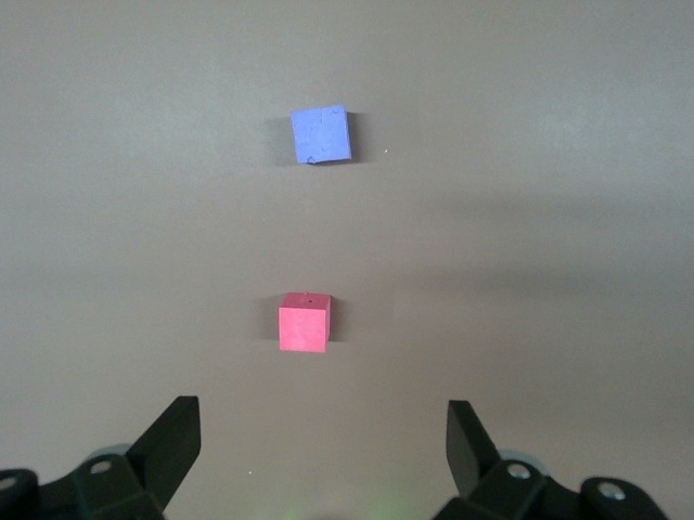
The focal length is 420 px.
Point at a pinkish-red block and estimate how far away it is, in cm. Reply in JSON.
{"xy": [305, 313], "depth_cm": 53.0}
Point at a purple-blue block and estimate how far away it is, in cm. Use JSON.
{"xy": [321, 130], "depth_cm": 47.7}
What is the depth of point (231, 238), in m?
0.572
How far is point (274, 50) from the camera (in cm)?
51.2
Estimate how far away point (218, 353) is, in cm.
61.5
